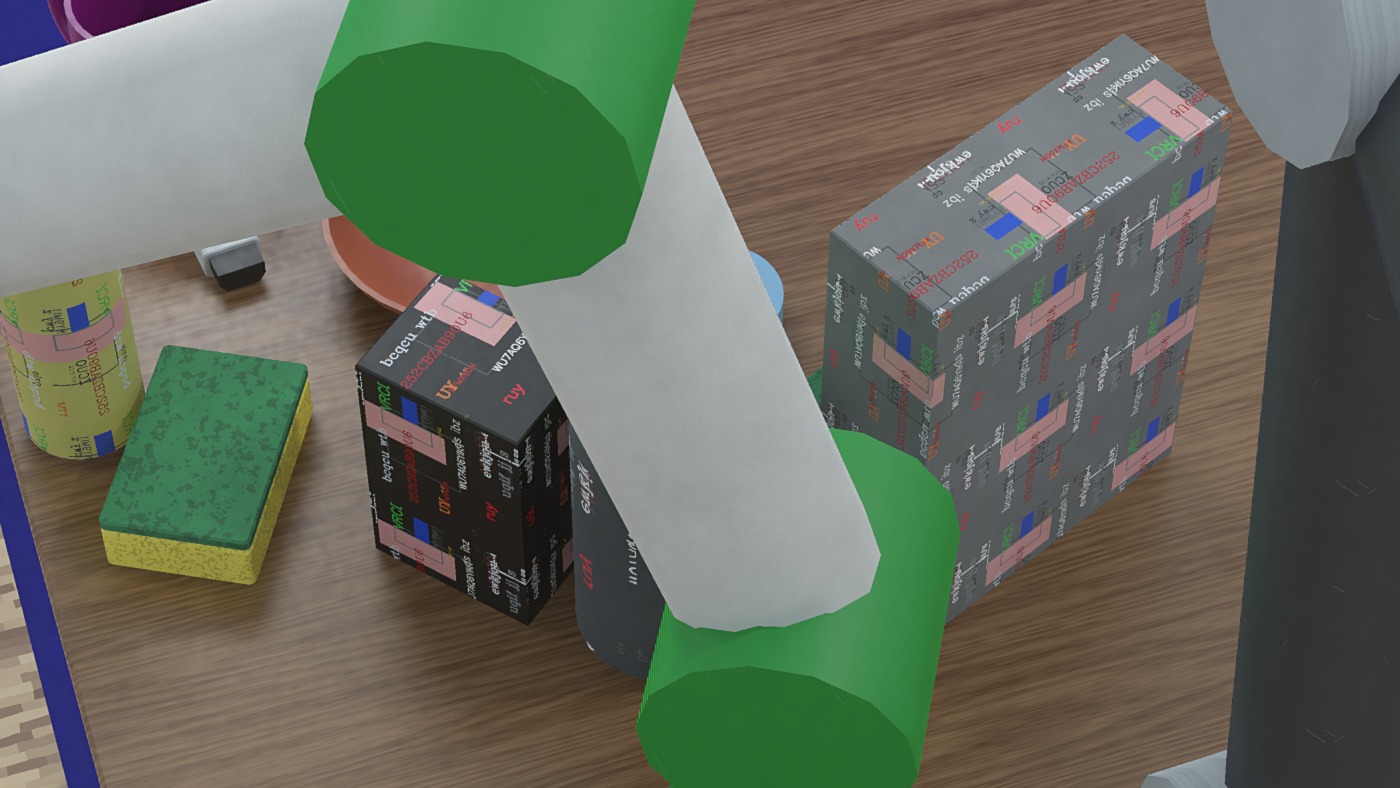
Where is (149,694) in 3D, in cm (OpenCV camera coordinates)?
(-22.4, 12.2, 134.3)

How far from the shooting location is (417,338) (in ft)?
4.289

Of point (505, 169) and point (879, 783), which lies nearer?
point (505, 169)

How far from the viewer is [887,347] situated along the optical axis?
4.058ft

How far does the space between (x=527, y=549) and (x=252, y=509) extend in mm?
122

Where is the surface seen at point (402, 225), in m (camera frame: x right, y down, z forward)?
(-0.084, -0.047, 0.929)

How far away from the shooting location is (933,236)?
122.2 cm

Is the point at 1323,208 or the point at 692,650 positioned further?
the point at 692,650

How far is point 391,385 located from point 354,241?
201 millimetres

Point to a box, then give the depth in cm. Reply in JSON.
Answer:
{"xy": [467, 450], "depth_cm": 129.6}

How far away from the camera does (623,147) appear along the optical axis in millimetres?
887

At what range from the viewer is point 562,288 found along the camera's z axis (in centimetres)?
95.9

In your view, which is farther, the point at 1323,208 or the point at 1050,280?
the point at 1050,280

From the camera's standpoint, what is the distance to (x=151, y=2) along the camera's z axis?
1.524 meters

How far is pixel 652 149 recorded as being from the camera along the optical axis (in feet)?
2.982

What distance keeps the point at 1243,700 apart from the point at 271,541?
19.94 inches

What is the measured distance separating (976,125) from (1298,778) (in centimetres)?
58.6

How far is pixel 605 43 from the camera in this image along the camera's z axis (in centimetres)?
89.0
